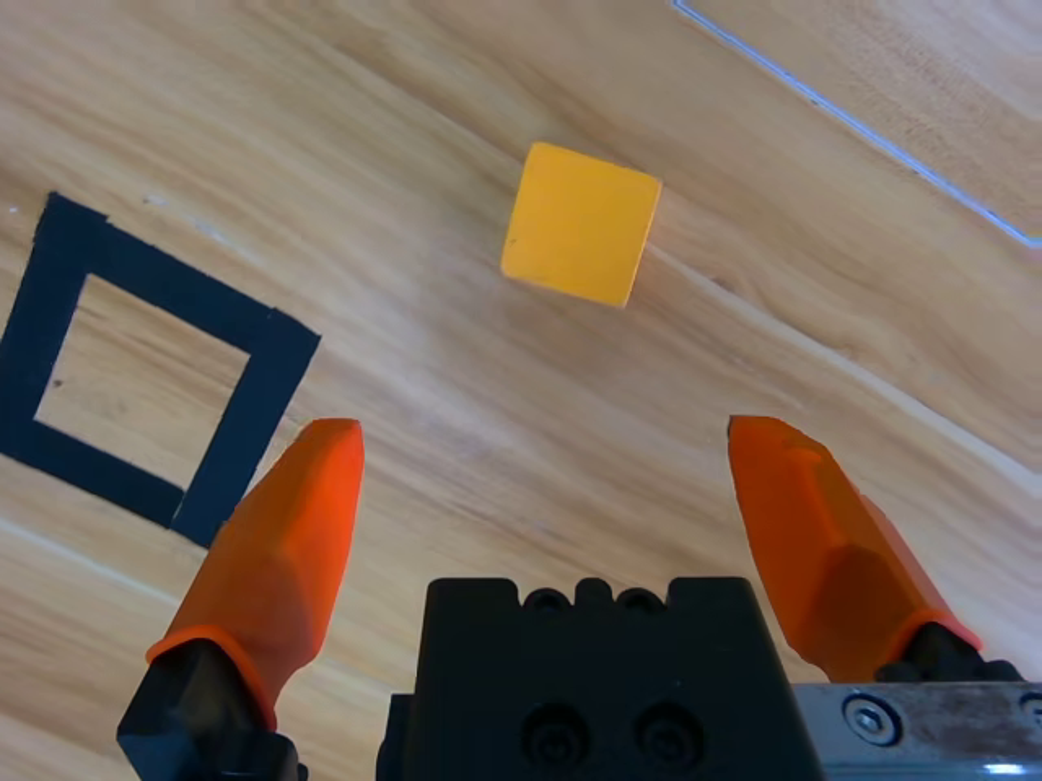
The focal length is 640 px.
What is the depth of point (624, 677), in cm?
6.9
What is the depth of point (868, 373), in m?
0.236
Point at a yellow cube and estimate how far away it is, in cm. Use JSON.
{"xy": [583, 210], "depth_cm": 18.2}
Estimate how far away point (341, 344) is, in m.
0.233
